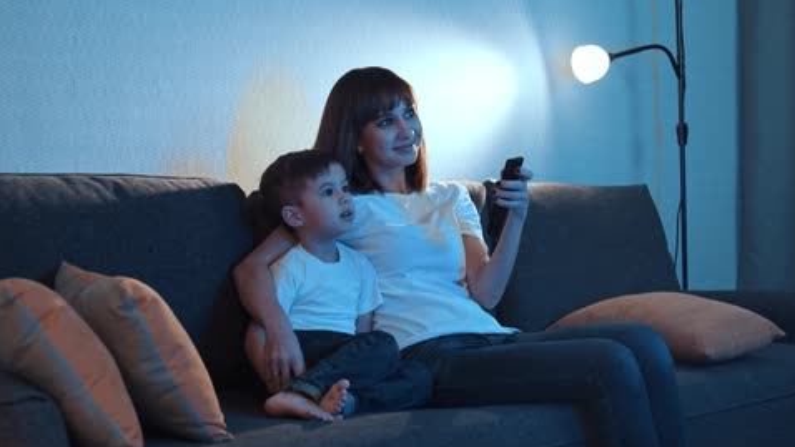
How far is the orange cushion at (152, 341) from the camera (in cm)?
158.3
